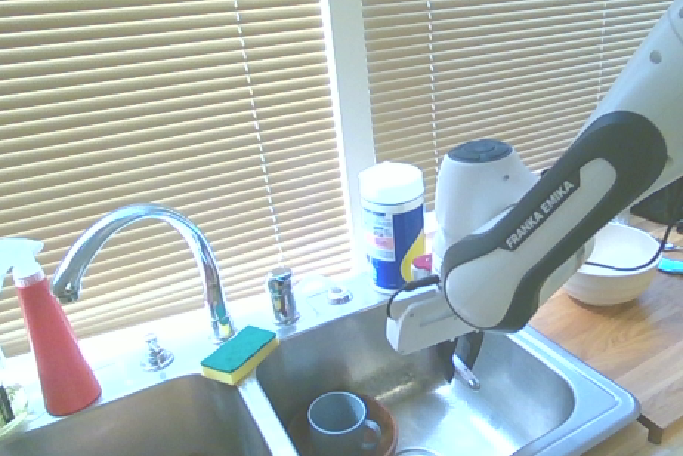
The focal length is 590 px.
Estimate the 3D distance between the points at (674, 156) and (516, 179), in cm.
19.6
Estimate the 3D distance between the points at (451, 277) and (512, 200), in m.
0.113
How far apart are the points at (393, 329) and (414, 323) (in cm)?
2.7
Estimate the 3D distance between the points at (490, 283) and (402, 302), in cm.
19.1
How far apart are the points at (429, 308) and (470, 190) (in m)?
0.166
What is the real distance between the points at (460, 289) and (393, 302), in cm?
16.0
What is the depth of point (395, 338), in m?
0.702
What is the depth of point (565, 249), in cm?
47.4
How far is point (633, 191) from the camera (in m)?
0.433
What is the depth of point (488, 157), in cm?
61.0
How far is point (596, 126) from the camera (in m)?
0.441
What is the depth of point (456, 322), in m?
0.727
